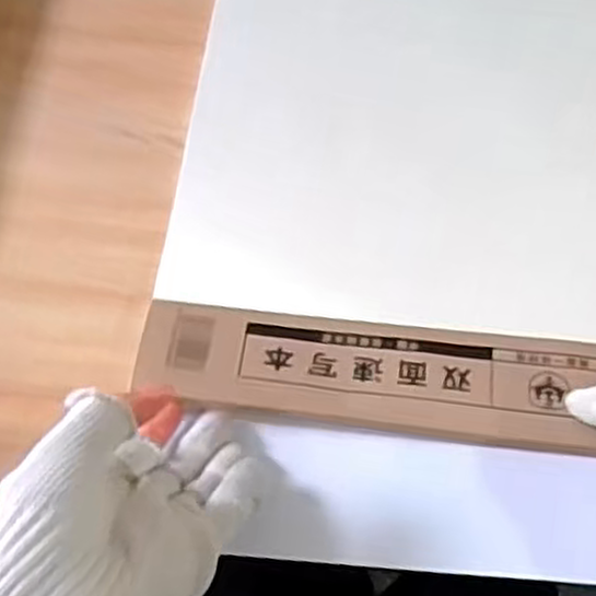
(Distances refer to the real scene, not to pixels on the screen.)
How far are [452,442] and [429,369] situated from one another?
41mm

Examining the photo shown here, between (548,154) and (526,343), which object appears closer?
(526,343)

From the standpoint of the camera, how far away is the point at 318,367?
444 millimetres

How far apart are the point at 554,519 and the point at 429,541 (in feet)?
0.213

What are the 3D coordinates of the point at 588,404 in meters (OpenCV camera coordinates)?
(0.145, 0.053, 0.412)

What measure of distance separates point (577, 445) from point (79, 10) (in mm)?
424

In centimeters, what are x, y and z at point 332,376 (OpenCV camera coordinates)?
(1.9, 4.2, 44.2)

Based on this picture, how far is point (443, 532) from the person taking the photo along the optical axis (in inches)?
16.07

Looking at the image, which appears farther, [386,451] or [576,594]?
[576,594]

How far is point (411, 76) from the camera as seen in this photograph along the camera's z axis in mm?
561

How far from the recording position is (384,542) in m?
0.403

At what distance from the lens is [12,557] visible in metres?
0.292

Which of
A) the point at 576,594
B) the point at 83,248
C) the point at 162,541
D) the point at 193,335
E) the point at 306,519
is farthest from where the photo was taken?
the point at 576,594

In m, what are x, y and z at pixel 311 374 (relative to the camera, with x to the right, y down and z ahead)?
(0.007, 0.041, 0.442)

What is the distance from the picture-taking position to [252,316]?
0.460 metres

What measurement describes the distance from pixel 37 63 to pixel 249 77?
0.134 m

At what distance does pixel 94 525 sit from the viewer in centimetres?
32.0

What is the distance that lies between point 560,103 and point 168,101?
0.246 metres

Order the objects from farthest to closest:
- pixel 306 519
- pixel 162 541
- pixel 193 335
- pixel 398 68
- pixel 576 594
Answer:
pixel 576 594
pixel 398 68
pixel 193 335
pixel 306 519
pixel 162 541

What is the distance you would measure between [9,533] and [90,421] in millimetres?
54

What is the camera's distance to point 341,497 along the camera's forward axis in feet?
1.369

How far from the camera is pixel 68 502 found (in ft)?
1.015

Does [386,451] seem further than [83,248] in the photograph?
No
